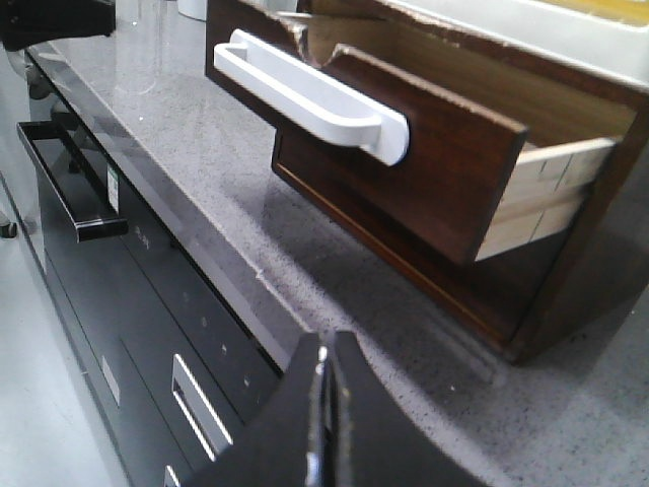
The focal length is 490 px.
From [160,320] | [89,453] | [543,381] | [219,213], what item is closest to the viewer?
[543,381]

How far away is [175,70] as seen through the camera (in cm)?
83.2

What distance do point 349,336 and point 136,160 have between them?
550 millimetres

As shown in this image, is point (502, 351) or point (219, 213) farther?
point (219, 213)

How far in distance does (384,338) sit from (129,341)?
0.58 metres

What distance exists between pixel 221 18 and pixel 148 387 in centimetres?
58.4

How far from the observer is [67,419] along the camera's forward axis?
4.161 feet

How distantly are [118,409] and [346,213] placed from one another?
30.81 inches

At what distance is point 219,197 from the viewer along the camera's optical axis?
51.3 cm

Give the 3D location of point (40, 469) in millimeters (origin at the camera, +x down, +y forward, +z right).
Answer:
(545, 1153, -665)

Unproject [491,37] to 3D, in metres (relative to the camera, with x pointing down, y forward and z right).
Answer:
(-0.134, 0.342, 0.111)

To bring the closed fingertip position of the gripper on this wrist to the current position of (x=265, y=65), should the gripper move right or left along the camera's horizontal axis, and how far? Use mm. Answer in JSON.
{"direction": "left", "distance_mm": 47}

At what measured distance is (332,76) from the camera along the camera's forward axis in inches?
12.38

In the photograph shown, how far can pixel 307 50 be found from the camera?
340mm

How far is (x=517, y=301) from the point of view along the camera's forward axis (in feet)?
1.19

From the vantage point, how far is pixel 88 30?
1.181ft

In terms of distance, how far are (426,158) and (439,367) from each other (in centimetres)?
16.8

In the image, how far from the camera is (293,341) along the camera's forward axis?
1.268 feet

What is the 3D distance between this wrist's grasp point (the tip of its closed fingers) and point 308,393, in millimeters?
33

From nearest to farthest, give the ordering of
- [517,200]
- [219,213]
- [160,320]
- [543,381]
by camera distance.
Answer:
1. [517,200]
2. [543,381]
3. [219,213]
4. [160,320]

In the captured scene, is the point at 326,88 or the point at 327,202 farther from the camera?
the point at 327,202

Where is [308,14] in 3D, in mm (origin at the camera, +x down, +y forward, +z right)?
(-214, 490, -19)

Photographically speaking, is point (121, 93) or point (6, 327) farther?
point (6, 327)

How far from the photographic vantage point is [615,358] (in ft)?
1.33

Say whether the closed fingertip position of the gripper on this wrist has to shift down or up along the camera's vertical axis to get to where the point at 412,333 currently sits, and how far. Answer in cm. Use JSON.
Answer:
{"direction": "down", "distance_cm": 4.6}

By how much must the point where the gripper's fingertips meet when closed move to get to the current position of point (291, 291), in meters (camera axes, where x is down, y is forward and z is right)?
(0.016, 0.288, -0.031)

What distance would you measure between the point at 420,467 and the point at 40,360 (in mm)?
1606
